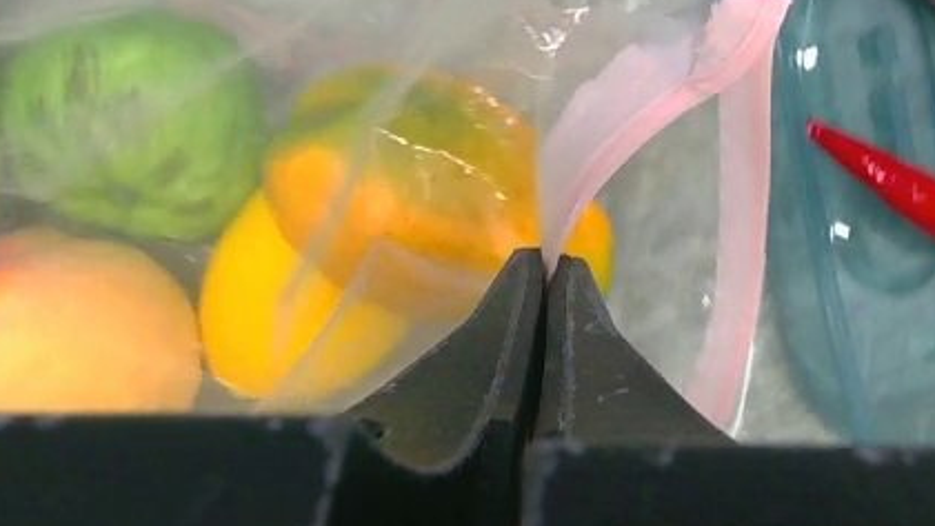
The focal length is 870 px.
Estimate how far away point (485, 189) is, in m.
0.225
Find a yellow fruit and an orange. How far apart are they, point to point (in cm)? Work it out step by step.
Yellow fruit: pixel (265, 307), depth ≈ 25.0 cm
Orange: pixel (431, 185), depth ≈ 22.4 cm
Difference across the image ≈ 6.4 cm
Depth difference = 25.0 − 22.4 = 2.6 cm
Straight-line distance = √(difference across the image² + depth difference²) = √(6.4² + 2.6²) = 6.9 cm
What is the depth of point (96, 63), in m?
0.265
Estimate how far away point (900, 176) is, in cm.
43.1
